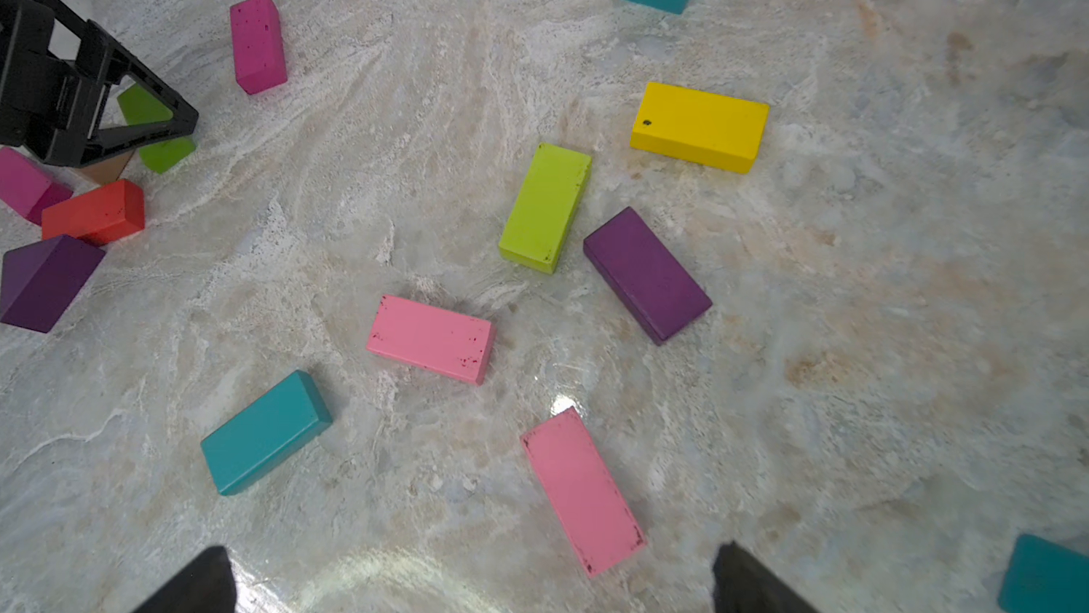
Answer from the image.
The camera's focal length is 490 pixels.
Operator: Can you estimate how wide the pink brick actually is? Roughly is fine. Reply in plain English.
Robot: For the pink brick, the width is 3 centimeters.
Operator: So how far away from us is the pink brick in this picture? Roughly is fine. Reply in plain English.
Robot: The picture puts the pink brick at a depth of 21 centimeters.
